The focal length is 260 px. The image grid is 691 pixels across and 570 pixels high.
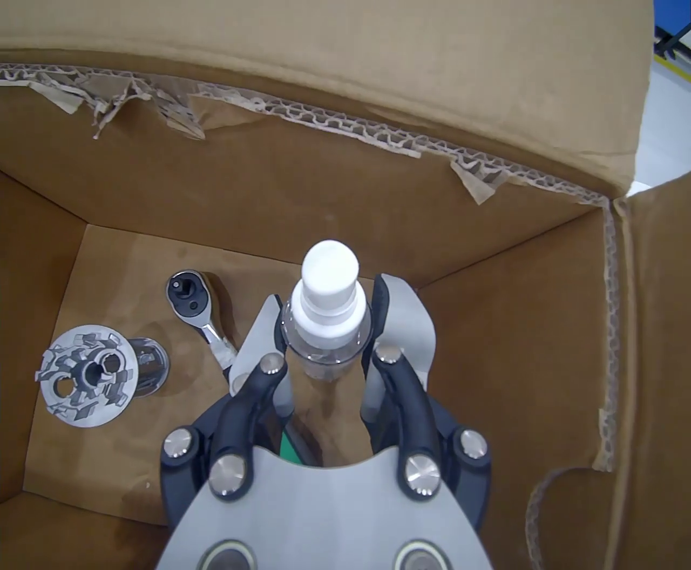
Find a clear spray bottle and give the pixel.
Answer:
(328,303)

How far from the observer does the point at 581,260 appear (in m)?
0.099

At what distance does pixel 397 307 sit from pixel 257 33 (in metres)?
0.098

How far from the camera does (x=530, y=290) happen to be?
0.402ft

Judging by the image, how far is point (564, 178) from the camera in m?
0.084

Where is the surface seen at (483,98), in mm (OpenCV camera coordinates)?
(44, -57, 74)

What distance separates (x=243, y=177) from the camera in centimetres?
11.5

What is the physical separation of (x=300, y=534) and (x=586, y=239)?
5.29 inches

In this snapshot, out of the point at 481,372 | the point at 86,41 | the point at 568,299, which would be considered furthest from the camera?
the point at 481,372

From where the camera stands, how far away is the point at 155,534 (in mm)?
183

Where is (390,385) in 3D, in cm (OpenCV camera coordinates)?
(1.6, 3.0, 8.0)

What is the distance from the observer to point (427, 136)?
7.8cm

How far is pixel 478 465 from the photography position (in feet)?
0.206

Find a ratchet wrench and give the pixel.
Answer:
[191, 293]

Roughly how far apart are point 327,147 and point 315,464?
210mm

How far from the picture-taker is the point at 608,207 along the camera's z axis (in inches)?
3.51

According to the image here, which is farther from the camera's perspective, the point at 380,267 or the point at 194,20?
the point at 380,267

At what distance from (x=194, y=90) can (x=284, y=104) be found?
27 millimetres

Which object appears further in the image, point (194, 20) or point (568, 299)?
point (568, 299)
